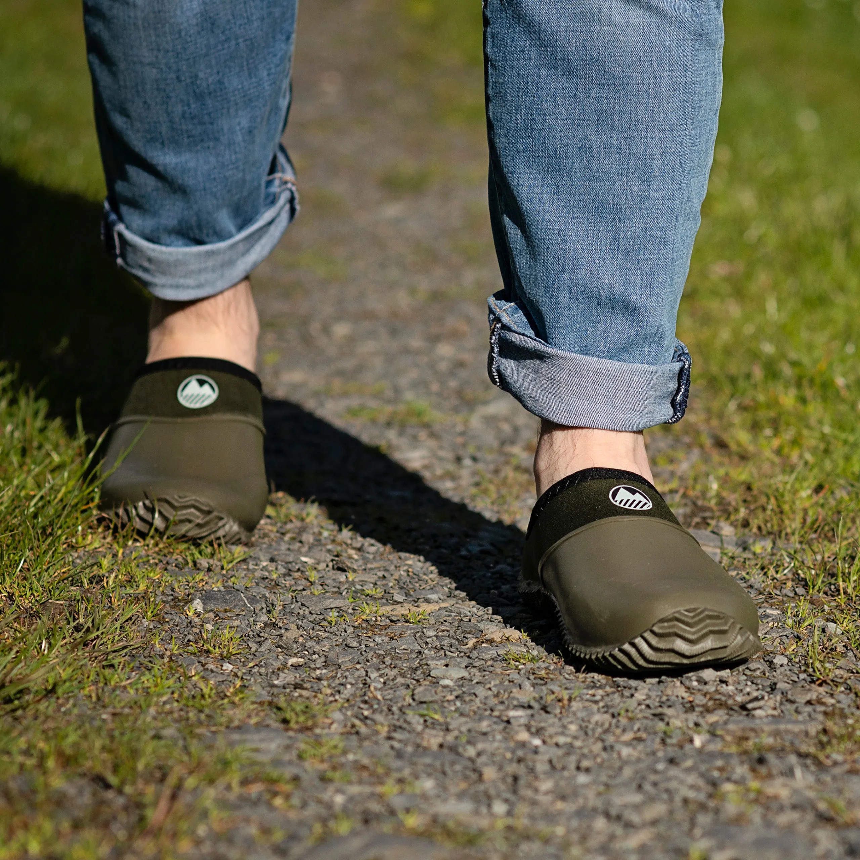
### What would you say the width of the olive green clog seen at 631,579 is?
about 4.2 inches

### what is distance of the black neoprene collar seen at 579,480 to the camera
about 39.3 inches

### Checking: how far is the olive green clog seen at 631,579 from my camera right now?
about 37.0 inches

### How much distance lies between the treaded rubber sole seen at 663,641 and the olive green clog seen at 631,579, point to point?
about 1.8 inches

